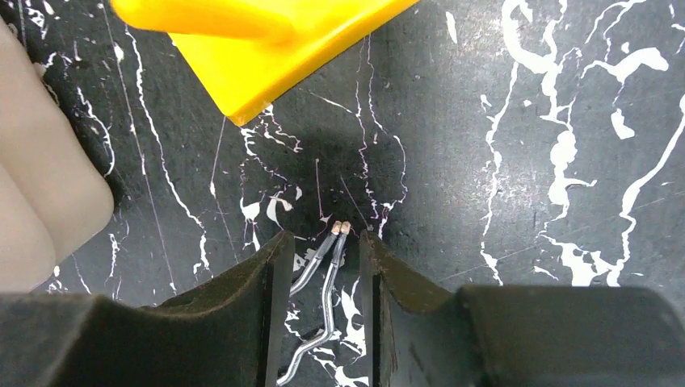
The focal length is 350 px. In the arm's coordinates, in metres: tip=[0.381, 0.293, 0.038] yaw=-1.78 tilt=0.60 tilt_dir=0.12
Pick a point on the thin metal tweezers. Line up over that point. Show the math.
Thin metal tweezers: pixel (341, 227)
Going straight down, the gripper lands at: (328, 232)
Gap right in the image ≈ 0.006 m
Gap up in the image ≈ 0.002 m
Image right, in the arm's axes = (cos(yaw), sin(yaw)) = (cos(-1.78), sin(-1.78)) = (-0.208, -0.978)
Image up, in the arm's axes = (-sin(yaw), cos(yaw)) = (0.978, -0.208)
Move = gap right · image right + gap up · image up = 0.006 · (-0.208, -0.978) + 0.002 · (0.978, -0.208) = (0.001, -0.006) m
New position = tip + move = (0.381, 0.293) + (0.001, -0.006) = (0.382, 0.287) m
Distance to move = √(0.001² + (-0.006)²) = 0.006 m
Lined up before the move (within 0.02 m)? 0.006 < 0.02, so yes
